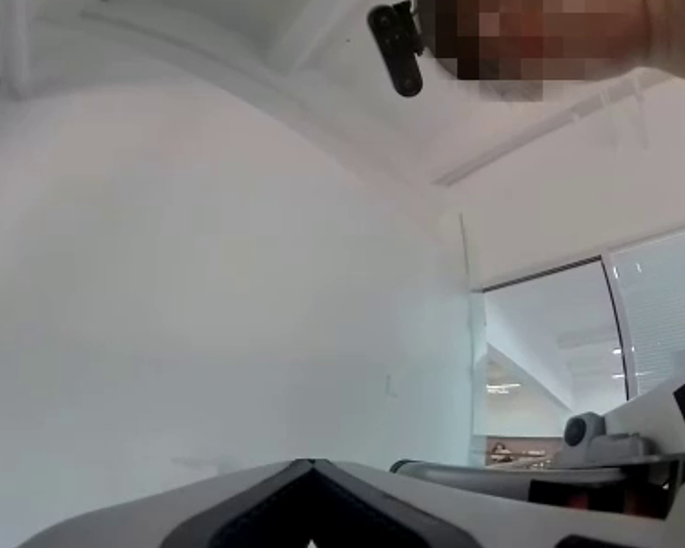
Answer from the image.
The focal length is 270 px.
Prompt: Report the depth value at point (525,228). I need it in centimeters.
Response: 195.5cm

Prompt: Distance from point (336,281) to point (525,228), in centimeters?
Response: 166.7cm

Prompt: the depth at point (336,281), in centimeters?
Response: 118.0cm

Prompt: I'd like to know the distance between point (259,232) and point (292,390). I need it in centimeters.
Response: 59.9cm

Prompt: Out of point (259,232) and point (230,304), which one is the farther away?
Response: point (259,232)

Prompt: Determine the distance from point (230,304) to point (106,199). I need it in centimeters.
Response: 52.9cm

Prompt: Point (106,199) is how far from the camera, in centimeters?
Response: 67.8cm

